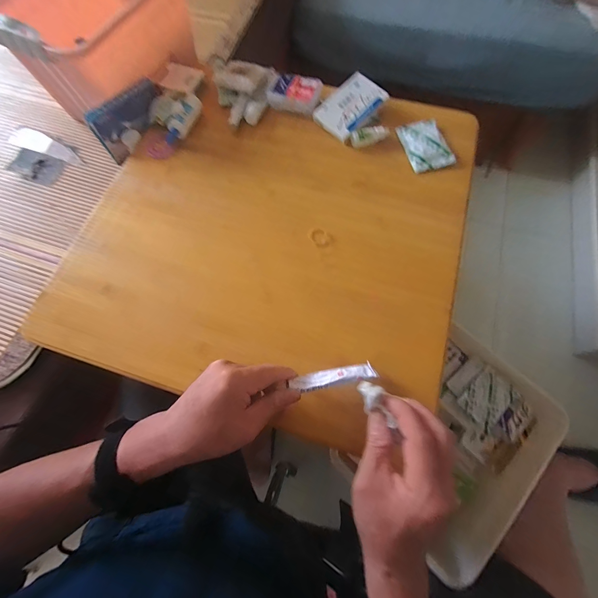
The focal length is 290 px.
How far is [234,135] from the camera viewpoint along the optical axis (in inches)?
20.16

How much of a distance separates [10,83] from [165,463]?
0.915 metres

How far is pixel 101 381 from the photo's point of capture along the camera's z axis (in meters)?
0.465

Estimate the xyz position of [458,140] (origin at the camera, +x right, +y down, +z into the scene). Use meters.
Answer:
(0.267, -0.266, 0.491)

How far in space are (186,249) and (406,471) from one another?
39.4cm

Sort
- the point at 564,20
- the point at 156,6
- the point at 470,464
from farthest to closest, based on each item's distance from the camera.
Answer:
the point at 564,20 > the point at 470,464 > the point at 156,6

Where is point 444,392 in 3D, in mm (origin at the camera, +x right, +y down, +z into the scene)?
(270, 174, 542)

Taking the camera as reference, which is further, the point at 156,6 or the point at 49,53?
the point at 156,6

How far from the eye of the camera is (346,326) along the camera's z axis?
39.4 cm

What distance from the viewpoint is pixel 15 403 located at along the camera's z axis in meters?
0.428

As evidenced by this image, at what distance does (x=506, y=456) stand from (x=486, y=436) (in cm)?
4.3

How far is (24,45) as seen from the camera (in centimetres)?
42.8

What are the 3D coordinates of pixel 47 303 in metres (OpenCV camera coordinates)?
(-0.361, 0.007, 0.418)

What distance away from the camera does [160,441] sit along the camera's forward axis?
0.268 m

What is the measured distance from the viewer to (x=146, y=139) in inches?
20.08

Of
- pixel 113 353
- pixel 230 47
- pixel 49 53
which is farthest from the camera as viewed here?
pixel 230 47

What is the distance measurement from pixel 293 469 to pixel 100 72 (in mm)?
942

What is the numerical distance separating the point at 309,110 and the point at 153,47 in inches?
11.88

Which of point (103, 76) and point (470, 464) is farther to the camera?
point (470, 464)

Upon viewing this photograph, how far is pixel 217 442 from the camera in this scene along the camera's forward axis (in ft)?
0.889

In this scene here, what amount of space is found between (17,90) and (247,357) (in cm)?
82.1

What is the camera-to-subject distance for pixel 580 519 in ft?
2.746

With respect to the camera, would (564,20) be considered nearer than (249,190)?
No
